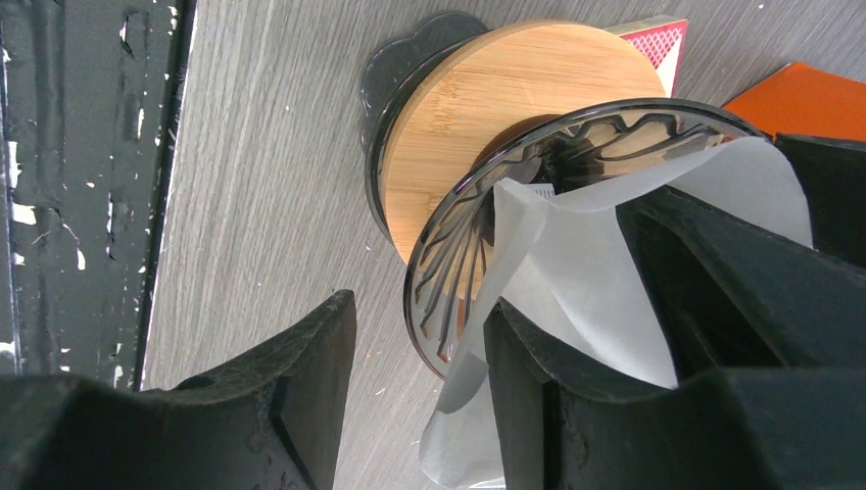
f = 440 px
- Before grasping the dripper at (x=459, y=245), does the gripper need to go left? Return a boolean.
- False
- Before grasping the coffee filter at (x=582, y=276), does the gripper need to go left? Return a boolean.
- False
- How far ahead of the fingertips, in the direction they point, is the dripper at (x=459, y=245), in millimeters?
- 15mm
